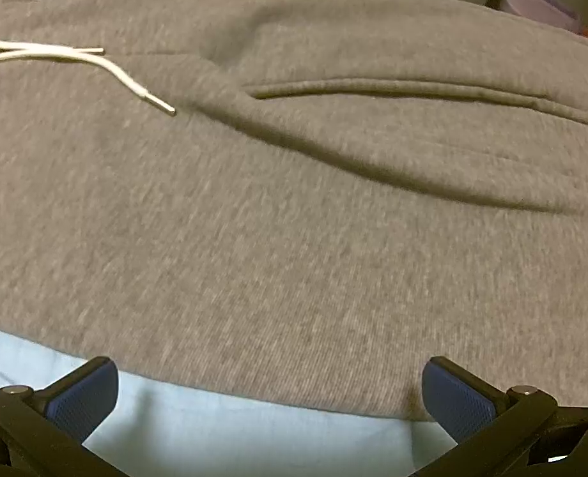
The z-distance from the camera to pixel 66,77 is 24.1 cm.
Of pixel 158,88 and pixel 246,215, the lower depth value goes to pixel 246,215.
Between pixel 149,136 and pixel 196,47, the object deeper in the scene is pixel 196,47.
